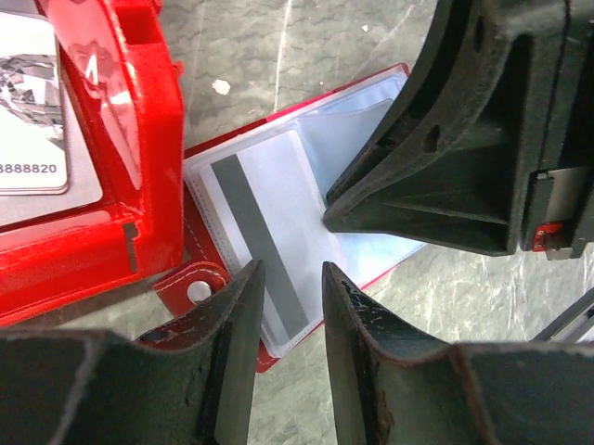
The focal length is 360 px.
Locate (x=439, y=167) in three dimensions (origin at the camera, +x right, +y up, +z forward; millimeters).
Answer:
(51, 20, 128)

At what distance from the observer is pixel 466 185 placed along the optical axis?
0.132m

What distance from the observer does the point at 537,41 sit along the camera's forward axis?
7.3cm

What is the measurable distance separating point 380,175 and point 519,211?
48 mm

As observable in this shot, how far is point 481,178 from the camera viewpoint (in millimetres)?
128

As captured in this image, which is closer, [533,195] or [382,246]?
[533,195]

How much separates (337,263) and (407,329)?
103 millimetres

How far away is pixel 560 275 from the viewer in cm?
33.1

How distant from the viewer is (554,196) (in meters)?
0.110

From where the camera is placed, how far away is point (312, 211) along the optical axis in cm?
17.6

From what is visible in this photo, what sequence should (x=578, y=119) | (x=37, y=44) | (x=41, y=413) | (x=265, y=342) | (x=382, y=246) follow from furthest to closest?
1. (x=382, y=246)
2. (x=265, y=342)
3. (x=37, y=44)
4. (x=578, y=119)
5. (x=41, y=413)

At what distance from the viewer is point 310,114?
0.598 feet

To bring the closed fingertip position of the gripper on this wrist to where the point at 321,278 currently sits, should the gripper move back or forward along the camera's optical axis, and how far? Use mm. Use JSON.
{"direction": "forward", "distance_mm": 29}

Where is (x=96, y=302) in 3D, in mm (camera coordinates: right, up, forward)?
(-75, -29, 135)

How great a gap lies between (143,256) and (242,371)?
4.9 cm

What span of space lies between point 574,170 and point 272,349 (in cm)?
13.3

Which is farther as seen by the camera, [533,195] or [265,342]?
[265,342]

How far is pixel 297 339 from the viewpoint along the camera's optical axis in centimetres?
17.5

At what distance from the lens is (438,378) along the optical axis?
0.040m

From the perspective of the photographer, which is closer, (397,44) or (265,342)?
(265,342)

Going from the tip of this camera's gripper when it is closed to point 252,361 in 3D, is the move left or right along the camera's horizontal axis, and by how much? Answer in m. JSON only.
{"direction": "left", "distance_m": 0.018}

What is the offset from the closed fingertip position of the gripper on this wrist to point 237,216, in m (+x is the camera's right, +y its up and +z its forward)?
(-0.027, 0.022, 0.009)

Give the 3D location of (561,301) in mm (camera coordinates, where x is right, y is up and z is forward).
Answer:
(246, -71, 332)

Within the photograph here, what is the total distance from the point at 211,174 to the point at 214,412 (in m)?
0.098

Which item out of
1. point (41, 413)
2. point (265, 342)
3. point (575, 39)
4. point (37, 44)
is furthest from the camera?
point (265, 342)

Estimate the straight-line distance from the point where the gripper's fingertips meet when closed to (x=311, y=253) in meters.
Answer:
0.028

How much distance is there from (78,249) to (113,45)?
0.053 metres
